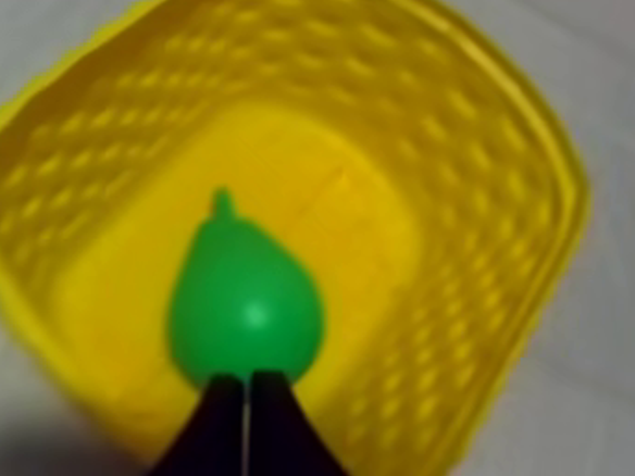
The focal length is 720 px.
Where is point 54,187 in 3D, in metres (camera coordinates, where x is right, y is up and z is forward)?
(-0.101, 0.019, 0.265)

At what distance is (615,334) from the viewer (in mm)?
381

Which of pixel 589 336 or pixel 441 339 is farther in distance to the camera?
pixel 589 336

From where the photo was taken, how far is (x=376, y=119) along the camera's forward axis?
34.7cm

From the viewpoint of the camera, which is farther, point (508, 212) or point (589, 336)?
point (589, 336)

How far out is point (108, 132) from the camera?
0.908 feet

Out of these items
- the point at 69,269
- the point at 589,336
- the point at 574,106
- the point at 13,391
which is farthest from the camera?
the point at 574,106

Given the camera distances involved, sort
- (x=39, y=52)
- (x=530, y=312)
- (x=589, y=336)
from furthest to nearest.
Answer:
(x=589, y=336)
(x=39, y=52)
(x=530, y=312)

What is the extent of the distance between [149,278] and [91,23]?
14.5cm

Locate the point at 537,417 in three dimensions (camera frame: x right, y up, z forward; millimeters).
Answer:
(112, -90, 344)

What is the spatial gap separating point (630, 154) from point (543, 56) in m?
0.087

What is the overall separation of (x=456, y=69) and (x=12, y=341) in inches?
8.74

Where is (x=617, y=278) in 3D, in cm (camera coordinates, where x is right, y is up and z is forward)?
(17.6, -2.4, 39.7)

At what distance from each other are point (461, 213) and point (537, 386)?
0.324 ft

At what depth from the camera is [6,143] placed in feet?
0.694

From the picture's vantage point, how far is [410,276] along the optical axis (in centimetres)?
34.7

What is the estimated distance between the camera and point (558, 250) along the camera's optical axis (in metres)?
0.264

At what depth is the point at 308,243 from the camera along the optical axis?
34.1 centimetres

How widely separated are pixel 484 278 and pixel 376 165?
9.1 cm

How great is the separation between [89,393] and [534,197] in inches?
7.87

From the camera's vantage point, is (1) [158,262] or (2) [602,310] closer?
(1) [158,262]

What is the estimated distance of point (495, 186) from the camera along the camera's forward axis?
31.7cm

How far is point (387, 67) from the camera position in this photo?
0.324 m
